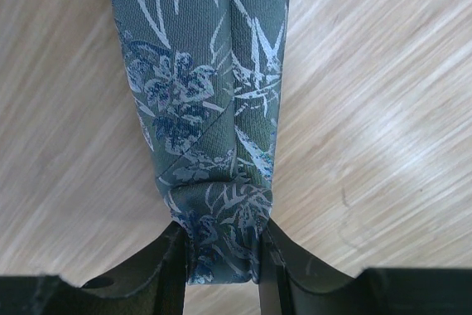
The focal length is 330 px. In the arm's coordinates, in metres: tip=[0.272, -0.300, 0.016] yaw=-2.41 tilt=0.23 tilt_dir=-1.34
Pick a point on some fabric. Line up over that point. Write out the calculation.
Fabric: at (202, 31)
Going straight down, the gripper lands at: (224, 209)
Offset right in the image: about -0.007 m
Offset up in the image: about 0.082 m
Image right, in the arm's axes = (cos(yaw), sin(yaw)) = (cos(-2.41), sin(-2.41)) = (-0.744, -0.668)
Image up, in the arm's axes = (-sin(yaw), cos(yaw)) = (0.668, -0.744)
Move = offset right * image right + offset up * image up = -0.007 * (-0.744, -0.668) + 0.082 * (0.668, -0.744) = (0.060, -0.056) m
Target = tip + move = (0.272, -0.300) + (0.060, -0.056) = (0.332, -0.356) m
Distance to move = sqrt(0.060^2 + (-0.056)^2) = 0.082 m
Lined up to begin with (within 0.02 m)? 0.082 >= 0.02, so no
